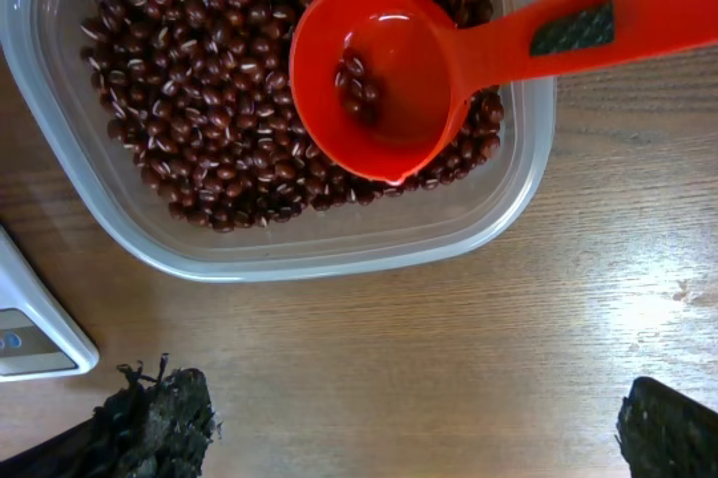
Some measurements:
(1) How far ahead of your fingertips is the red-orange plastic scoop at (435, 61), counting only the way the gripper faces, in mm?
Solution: About 81 mm
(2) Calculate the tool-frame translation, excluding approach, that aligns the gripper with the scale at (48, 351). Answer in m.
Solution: 0.240 m left, 0.109 m down
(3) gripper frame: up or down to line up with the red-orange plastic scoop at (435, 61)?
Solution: Up
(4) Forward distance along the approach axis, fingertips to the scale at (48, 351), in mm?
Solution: About 145 mm
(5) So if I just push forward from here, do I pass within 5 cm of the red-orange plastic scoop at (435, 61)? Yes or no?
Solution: No
